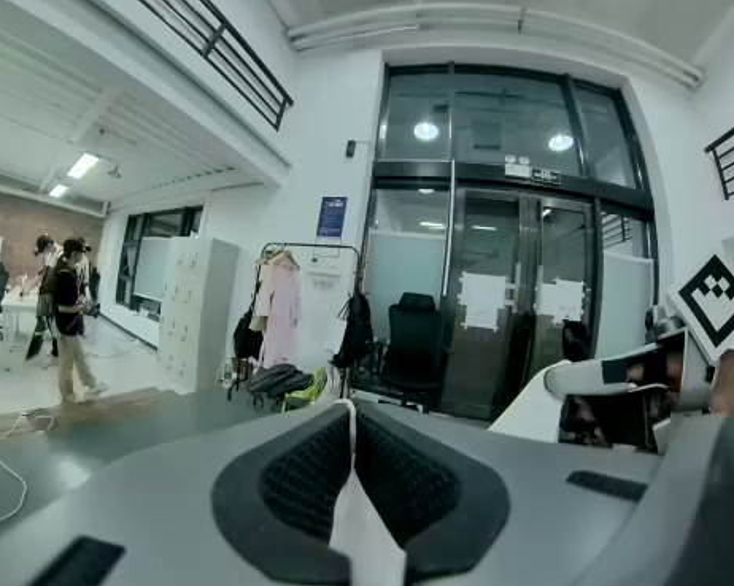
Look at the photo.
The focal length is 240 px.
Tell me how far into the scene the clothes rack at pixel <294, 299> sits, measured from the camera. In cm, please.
231.9 centimetres.
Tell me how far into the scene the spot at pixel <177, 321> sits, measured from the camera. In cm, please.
246.6 centimetres.
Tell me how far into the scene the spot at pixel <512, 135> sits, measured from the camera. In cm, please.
254.6 centimetres.
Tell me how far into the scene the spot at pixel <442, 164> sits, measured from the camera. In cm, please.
252.1 centimetres.
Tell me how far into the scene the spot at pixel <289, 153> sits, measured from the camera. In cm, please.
259.6 centimetres.
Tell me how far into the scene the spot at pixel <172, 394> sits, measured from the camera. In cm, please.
192.6 centimetres.
